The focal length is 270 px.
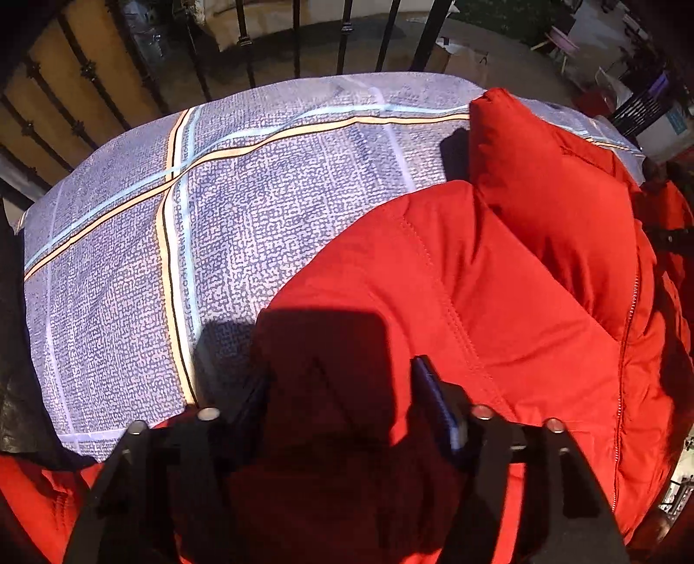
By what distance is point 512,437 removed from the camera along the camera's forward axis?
0.06 meters

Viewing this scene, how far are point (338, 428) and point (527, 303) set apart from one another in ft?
0.38

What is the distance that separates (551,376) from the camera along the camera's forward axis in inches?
4.53

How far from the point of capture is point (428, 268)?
0.406ft

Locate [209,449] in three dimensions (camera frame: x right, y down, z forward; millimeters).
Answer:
(-36, 42, 55)

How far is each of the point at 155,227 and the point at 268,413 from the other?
0.13 meters

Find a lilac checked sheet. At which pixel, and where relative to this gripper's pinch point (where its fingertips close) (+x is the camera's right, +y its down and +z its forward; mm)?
(243, 208), offset (-59, -83, 11)

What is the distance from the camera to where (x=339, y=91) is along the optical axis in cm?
17.4

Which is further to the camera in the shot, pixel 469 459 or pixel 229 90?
pixel 229 90

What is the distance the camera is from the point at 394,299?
0.11 m

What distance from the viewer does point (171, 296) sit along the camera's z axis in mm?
127

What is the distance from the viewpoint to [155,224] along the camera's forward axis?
0.438ft

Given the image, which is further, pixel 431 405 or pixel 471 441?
pixel 431 405

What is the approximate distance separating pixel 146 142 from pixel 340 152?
162mm

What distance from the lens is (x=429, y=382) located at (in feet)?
0.30

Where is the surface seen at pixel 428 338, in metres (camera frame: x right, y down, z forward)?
(0.036, 0.021, 0.114)

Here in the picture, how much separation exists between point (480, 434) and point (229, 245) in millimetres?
143

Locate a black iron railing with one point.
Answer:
(296,36)

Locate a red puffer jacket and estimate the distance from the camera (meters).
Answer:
(498, 277), 0.126 meters

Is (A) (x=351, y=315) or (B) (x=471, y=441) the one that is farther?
(A) (x=351, y=315)
